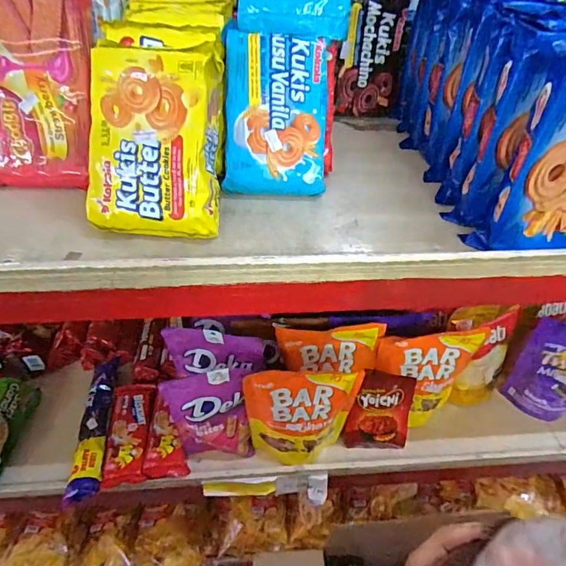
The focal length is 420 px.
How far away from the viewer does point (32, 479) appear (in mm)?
641

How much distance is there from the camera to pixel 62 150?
0.442 metres

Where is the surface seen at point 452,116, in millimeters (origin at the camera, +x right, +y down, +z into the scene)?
(187, -184, 467)

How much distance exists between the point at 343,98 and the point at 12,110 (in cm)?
41.5

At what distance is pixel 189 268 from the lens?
1.249ft

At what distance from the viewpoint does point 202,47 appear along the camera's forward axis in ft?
1.245

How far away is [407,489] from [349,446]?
0.911 ft

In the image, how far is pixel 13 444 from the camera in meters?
0.649

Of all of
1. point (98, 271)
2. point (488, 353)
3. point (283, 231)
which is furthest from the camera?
point (488, 353)

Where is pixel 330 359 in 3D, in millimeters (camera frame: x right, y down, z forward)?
(69, 111, 615)

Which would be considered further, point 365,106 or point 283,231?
point 365,106

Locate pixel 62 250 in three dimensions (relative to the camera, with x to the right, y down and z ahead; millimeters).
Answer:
(-202, -30, 388)

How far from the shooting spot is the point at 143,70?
1.237ft

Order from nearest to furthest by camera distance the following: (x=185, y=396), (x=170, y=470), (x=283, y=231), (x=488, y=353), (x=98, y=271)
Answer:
(x=98, y=271)
(x=283, y=231)
(x=185, y=396)
(x=170, y=470)
(x=488, y=353)

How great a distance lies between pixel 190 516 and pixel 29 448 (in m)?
0.393

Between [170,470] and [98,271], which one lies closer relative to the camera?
[98,271]

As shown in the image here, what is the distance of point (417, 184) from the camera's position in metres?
0.494

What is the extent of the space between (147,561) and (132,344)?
0.463 meters

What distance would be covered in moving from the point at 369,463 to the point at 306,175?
18.10 inches

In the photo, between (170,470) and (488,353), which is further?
(488,353)

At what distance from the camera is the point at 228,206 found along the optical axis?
1.470 ft

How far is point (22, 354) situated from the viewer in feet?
2.405

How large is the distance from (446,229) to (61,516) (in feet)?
2.766
